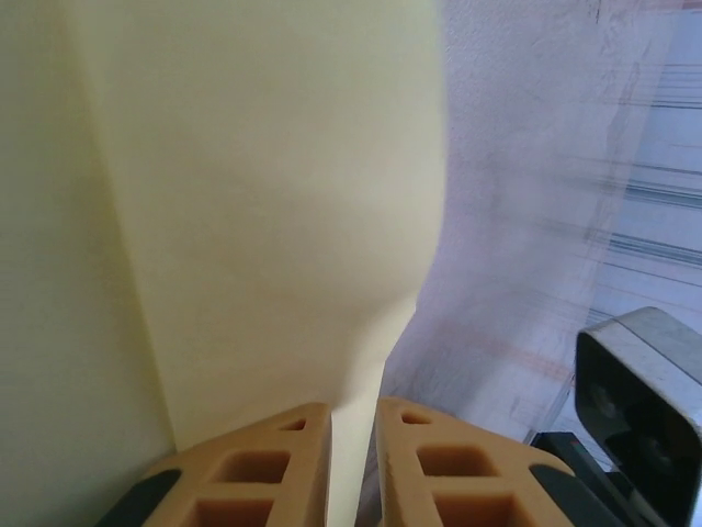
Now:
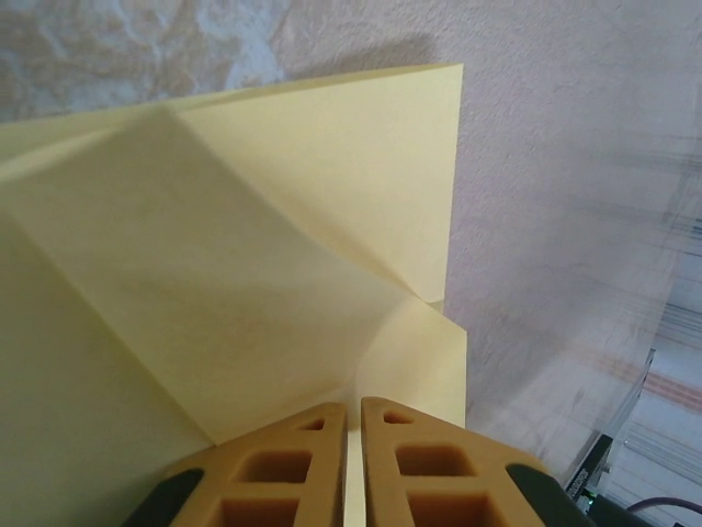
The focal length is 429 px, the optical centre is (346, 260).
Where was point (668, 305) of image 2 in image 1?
[591, 310]
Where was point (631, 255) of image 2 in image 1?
[559, 267]
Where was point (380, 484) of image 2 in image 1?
on the gripper
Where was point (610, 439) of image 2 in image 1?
[544, 435]
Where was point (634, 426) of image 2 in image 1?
[564, 422]
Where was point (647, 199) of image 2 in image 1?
[572, 217]
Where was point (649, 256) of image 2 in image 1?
[575, 267]
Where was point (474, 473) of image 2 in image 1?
on the gripper
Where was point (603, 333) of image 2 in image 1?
[537, 338]
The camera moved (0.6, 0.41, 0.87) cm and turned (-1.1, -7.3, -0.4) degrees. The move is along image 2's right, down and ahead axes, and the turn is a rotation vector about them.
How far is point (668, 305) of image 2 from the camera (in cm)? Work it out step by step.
In image 1: (591, 310)
Lens distortion: small
Corrected for the turn = (591, 310) rotated by (1.1, 7.3, 0.4) degrees = (669, 308)
Disparity in y = 308 − 305 = 3 px, too small to triangulate
Depth ≈ 56.0 cm
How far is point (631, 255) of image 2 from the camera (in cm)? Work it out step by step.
In image 1: (559, 267)
Lens distortion: small
Corrected for the turn = (559, 267) rotated by (1.1, 7.3, 0.4) degrees = (632, 261)
Disparity in y = 261 − 255 = 6 px, too small to triangulate
Depth ≈ 27.5 cm
